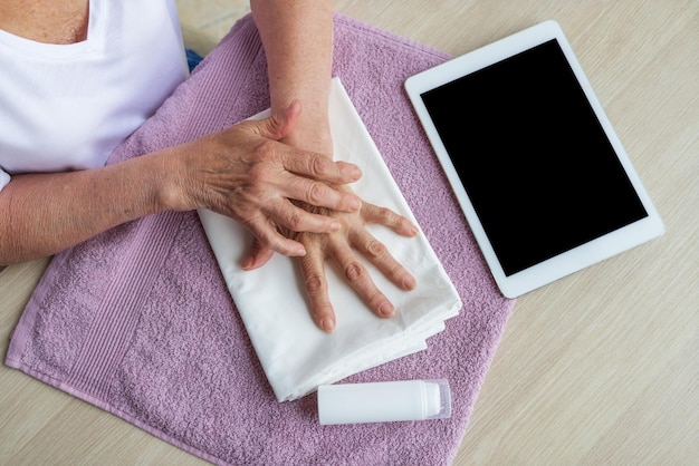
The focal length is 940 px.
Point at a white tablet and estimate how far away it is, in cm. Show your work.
Pixel: (533, 159)
Endpoints: (470, 52), (593, 262)
Apparent size = √((593 − 470)² + (262 − 52)²) = 243 px
Real size ≈ 24.6 cm
Depth = focal length × real size / apparent size = 940 × 24.6 / 243 = 95.2 cm
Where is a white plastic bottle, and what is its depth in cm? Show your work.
Pixel: (384, 401)
Endpoints: (318, 405), (450, 398)
Apparent size = √((450 − 318)² + (405 − 398)²) = 132 px
Real size ≈ 12.8 cm
Depth = focal length × real size / apparent size = 940 × 12.8 / 132 = 91.2 cm
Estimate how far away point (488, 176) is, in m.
0.958
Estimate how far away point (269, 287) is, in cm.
94.2
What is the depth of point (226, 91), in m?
1.000
